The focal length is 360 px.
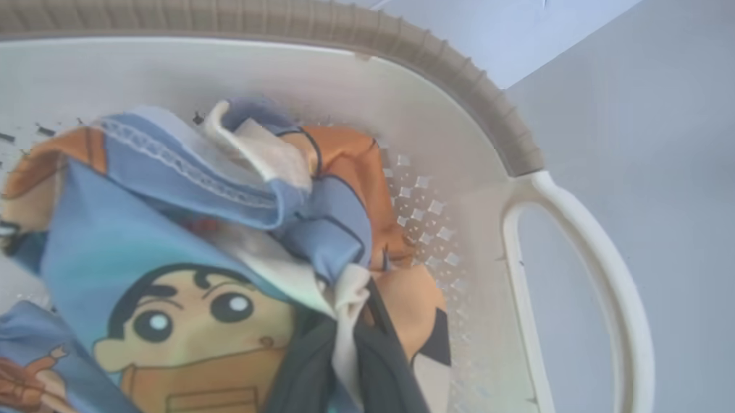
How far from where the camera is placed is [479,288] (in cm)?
15.3

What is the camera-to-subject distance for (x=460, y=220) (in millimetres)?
153

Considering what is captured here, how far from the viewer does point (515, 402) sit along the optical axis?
14.1 centimetres

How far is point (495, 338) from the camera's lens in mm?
148

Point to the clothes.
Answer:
[108,253]

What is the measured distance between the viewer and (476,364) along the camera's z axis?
0.156 m

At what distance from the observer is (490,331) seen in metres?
0.150

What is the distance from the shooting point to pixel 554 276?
31.9 cm

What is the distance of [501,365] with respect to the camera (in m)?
0.147
